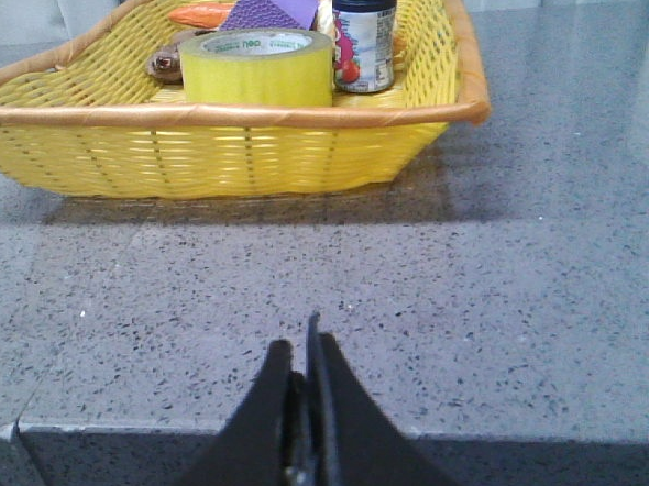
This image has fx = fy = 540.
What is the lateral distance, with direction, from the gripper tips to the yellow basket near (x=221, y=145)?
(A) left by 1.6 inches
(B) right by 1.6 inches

A

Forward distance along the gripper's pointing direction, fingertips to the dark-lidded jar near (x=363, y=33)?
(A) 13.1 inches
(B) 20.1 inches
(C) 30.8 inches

A

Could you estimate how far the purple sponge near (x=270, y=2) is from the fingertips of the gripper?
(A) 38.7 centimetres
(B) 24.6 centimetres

A

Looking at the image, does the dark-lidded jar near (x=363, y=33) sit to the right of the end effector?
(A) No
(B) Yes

B

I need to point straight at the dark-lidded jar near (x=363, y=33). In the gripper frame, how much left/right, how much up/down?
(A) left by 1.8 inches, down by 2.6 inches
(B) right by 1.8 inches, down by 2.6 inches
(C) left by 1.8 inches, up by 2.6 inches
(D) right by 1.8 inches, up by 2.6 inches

D

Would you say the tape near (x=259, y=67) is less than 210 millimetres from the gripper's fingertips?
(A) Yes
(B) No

B

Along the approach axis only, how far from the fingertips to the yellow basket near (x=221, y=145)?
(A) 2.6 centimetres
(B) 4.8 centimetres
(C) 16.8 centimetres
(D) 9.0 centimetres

C

